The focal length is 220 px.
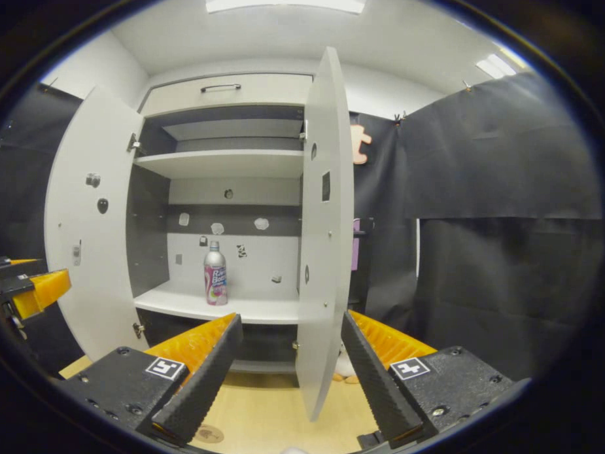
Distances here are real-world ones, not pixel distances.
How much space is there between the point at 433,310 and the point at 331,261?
0.945m

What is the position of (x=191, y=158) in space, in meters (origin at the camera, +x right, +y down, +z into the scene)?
(-0.289, -0.208, 0.467)

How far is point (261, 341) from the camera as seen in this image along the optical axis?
2.021 feet

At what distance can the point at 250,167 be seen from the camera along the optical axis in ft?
1.912

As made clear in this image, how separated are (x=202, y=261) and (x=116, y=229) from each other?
0.359 m

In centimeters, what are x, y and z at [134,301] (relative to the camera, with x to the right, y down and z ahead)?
(-46.6, 23.2, 40.7)

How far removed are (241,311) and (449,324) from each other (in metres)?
0.922

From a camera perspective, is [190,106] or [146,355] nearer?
[146,355]

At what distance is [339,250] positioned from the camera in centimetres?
22.3

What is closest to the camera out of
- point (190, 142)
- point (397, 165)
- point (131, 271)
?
point (131, 271)

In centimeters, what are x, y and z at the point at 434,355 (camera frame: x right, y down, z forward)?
(6.4, 6.7, 6.6)

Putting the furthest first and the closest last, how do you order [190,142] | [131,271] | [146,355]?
1. [190,142]
2. [131,271]
3. [146,355]

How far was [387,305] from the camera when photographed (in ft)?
3.314

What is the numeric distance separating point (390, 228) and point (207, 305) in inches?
36.52

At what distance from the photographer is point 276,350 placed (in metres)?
0.579

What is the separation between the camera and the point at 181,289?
1.950ft

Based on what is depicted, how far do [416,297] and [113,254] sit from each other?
134.1 cm

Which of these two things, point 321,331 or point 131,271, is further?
point 131,271

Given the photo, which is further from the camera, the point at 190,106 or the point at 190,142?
the point at 190,142

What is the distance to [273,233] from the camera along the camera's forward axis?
71.3 centimetres

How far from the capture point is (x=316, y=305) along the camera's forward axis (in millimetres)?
306

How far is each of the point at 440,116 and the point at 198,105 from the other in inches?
44.14

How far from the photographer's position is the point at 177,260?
0.665 m
